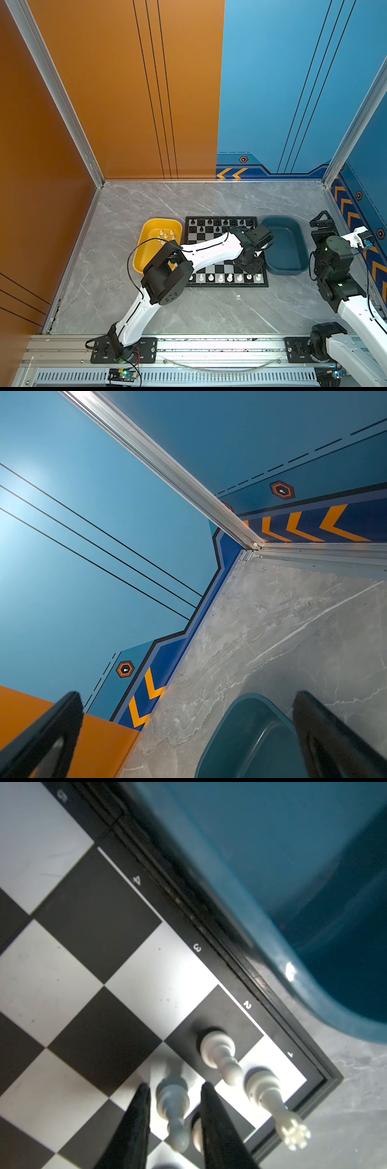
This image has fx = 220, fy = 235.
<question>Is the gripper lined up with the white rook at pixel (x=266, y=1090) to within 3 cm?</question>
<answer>No</answer>
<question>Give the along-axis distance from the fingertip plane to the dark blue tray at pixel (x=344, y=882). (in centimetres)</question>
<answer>Approximately 5.9 cm</answer>
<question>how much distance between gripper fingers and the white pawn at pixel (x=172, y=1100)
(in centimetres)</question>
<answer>Approximately 0.5 cm</answer>
